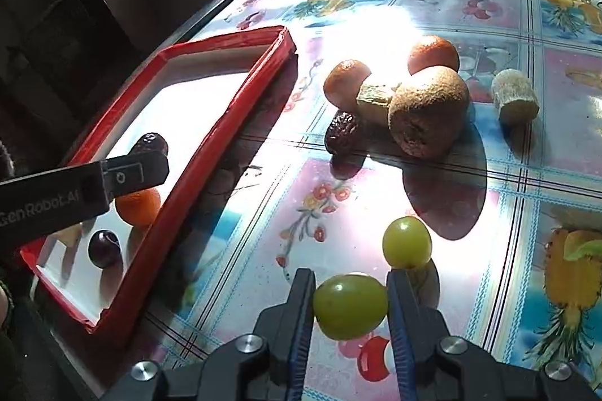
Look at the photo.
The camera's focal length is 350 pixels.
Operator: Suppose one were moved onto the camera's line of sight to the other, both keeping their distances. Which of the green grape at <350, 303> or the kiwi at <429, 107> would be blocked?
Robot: the kiwi
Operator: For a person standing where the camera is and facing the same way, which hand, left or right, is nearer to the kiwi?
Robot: right
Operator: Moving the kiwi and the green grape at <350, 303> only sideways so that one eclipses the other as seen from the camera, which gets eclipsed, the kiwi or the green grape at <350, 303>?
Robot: the kiwi
